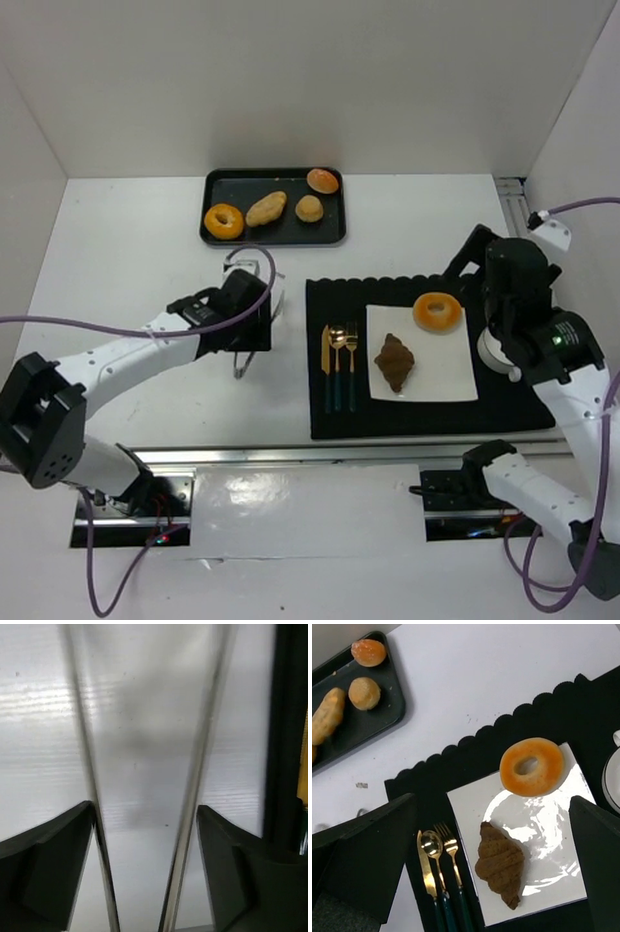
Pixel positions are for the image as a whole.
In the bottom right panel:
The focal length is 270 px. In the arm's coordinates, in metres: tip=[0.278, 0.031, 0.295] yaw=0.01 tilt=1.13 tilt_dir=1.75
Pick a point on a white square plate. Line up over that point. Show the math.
White square plate: pixel (551, 830)
Where the gripper would land: (560, 819)
Gap right in the image ~ -0.014 m
Gap up in the image ~ -0.016 m
Image right, in the arm's axes = (cos(yaw), sin(yaw)) = (cos(0.01), sin(0.01)) = (1.000, 0.010)
Image up, in the arm's axes = (-sin(yaw), cos(yaw)) = (-0.010, 1.000)
Move = gap right * image right + gap up * image up = -0.014 * (1.000, 0.010) + (-0.016) * (-0.010, 1.000) = (-0.014, -0.016) m
Goal = tip + move = (0.278, 0.031) + (-0.014, -0.016) = (0.264, 0.015) m
Length of the move = sqrt((-0.014)**2 + (-0.016)**2) = 0.021 m
Lined up to begin with (within 0.02 m)? 0.021 >= 0.02, so no
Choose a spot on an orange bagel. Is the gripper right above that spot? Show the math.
Orange bagel: pixel (532, 766)
Where the gripper would land: (560, 819)
Gap right in the image ~ -0.032 m
Gap up in the image ~ 0.074 m
Image right, in the arm's axes = (cos(yaw), sin(yaw)) = (cos(0.01), sin(0.01)) = (1.000, 0.010)
Image up, in the arm's axes = (-sin(yaw), cos(yaw)) = (-0.010, 1.000)
Move = gap right * image right + gap up * image up = -0.032 * (1.000, 0.010) + 0.074 * (-0.010, 1.000) = (-0.033, 0.074) m
Goal = tip + move = (0.278, 0.031) + (-0.033, 0.074) = (0.245, 0.105) m
Length of the move = sqrt((-0.033)**2 + 0.074**2) = 0.081 m
Lined up (within 0.02 m)? 0.081 >= 0.02, so no
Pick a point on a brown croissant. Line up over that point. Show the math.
Brown croissant: pixel (500, 863)
Where the gripper would land: (560, 819)
Gap right in the image ~ -0.080 m
Gap up in the image ~ -0.060 m
Image right, in the arm's axes = (cos(yaw), sin(yaw)) = (cos(0.01), sin(0.01)) = (1.000, 0.010)
Image up, in the arm's axes = (-sin(yaw), cos(yaw)) = (-0.010, 1.000)
Move = gap right * image right + gap up * image up = -0.080 * (1.000, 0.010) + (-0.060) * (-0.010, 1.000) = (-0.079, -0.061) m
Goal = tip + move = (0.278, 0.031) + (-0.079, -0.061) = (0.199, -0.030) m
Length of the move = sqrt((-0.079)**2 + (-0.061)**2) = 0.100 m
Lined up to begin with (within 0.02 m)? 0.100 >= 0.02, so no
